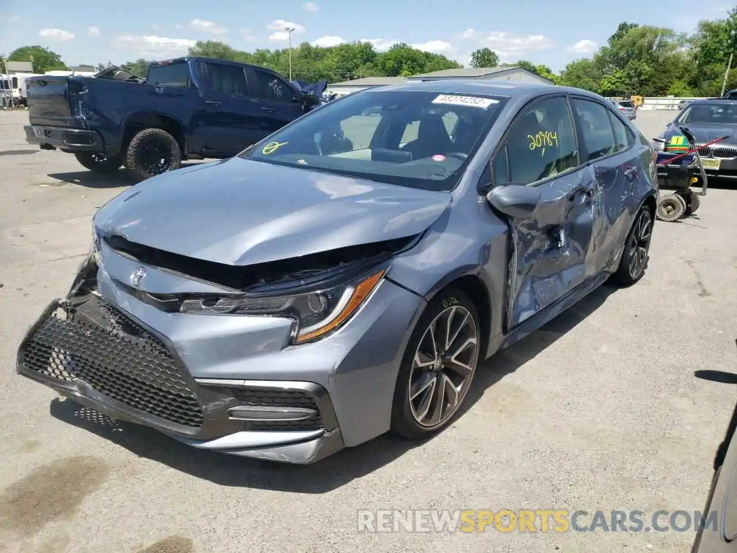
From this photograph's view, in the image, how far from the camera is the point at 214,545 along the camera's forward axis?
2301 millimetres

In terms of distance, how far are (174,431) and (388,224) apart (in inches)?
47.8

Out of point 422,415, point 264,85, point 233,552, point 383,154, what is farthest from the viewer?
point 264,85

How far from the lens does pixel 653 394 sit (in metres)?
3.61

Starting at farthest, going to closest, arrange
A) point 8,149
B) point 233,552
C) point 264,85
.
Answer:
point 8,149 → point 264,85 → point 233,552

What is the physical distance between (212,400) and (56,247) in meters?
4.56

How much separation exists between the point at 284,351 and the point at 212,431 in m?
0.44

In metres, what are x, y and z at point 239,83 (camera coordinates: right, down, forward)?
(-2.18, -3.25, 10.38)

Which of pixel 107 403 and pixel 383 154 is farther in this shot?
pixel 383 154

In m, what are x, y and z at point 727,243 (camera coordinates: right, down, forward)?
(4.27, -0.39, 7.31)

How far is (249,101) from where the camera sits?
10398 mm

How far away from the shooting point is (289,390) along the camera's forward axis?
2.32 meters

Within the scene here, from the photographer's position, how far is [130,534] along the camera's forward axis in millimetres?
2342

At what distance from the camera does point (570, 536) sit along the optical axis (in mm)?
2443

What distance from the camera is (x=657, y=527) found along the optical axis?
2.51m

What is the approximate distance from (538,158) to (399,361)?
68.3 inches

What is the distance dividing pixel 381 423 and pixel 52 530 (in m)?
1.33

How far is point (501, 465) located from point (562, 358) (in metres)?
1.38

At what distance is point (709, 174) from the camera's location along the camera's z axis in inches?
439

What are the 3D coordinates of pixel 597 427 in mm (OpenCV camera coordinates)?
(1203, 792, 3227)

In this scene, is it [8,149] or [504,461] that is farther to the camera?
[8,149]

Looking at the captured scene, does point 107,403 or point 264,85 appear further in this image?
point 264,85

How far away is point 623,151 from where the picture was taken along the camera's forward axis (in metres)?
4.88
